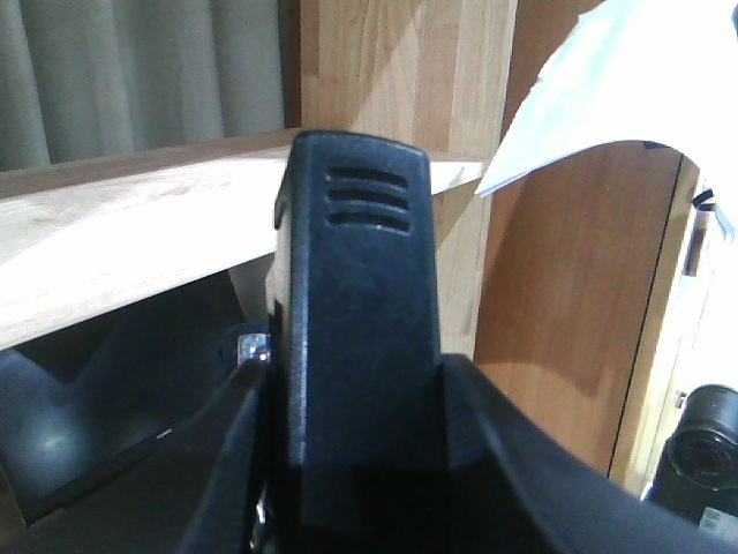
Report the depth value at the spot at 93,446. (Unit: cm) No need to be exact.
55 centimeters
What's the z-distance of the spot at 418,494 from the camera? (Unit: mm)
99 millimeters
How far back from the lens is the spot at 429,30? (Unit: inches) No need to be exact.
25 inches
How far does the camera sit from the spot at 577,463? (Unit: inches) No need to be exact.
3 inches
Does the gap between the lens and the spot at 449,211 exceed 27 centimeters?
Yep
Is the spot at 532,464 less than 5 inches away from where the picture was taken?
Yep
